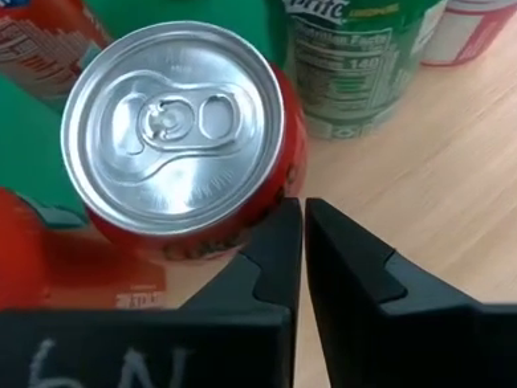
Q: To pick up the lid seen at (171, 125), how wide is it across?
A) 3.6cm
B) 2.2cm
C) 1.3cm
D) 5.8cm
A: D)
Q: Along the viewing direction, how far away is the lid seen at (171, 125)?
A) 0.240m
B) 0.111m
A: B)
